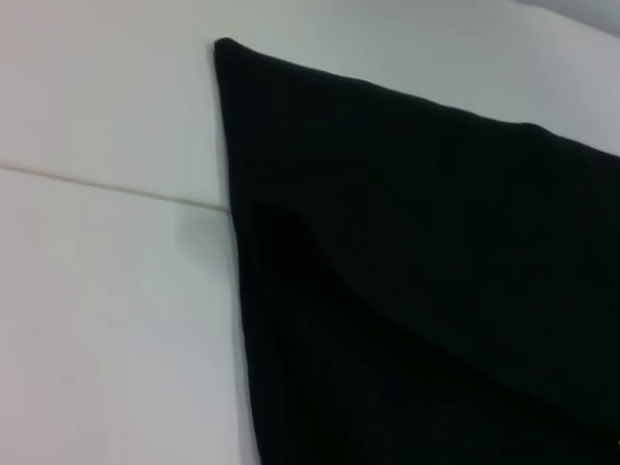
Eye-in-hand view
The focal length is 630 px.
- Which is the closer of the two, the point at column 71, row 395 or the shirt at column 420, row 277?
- The point at column 71, row 395
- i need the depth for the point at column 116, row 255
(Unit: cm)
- 26.7 cm
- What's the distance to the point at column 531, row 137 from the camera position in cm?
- 52.4 cm
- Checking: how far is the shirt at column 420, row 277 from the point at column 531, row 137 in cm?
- 24.9 cm
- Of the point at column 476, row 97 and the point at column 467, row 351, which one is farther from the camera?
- The point at column 476, row 97
